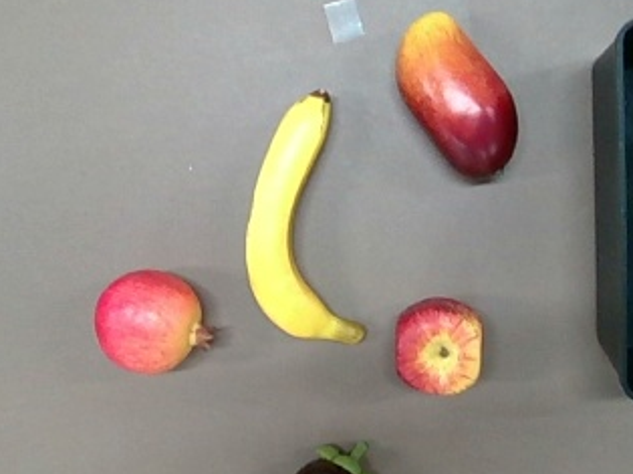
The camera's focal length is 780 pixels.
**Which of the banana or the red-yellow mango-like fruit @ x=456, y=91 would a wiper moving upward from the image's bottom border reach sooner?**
the banana

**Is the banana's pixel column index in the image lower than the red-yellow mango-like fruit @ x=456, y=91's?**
yes

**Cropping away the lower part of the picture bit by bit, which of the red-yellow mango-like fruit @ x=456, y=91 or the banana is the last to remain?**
the red-yellow mango-like fruit

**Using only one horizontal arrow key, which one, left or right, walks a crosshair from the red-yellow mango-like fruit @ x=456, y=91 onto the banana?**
left

